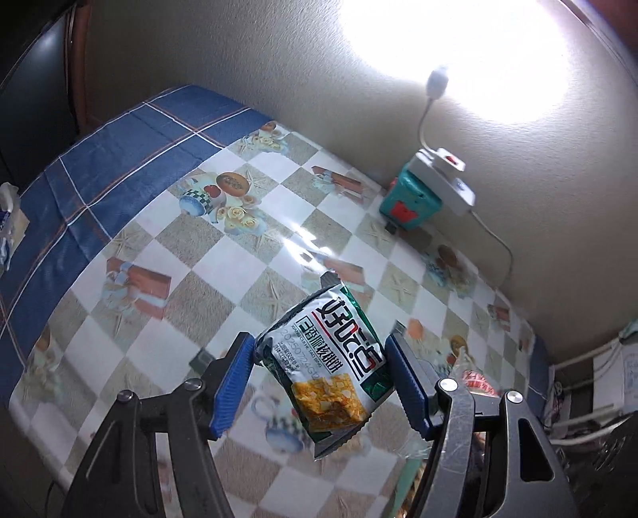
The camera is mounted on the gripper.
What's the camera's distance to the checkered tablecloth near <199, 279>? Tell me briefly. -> Looks like 25.2 centimeters.
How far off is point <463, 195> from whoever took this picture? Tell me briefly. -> It's 31.4 centimeters away.
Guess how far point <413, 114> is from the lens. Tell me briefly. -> About 31.1 centimeters from the camera.
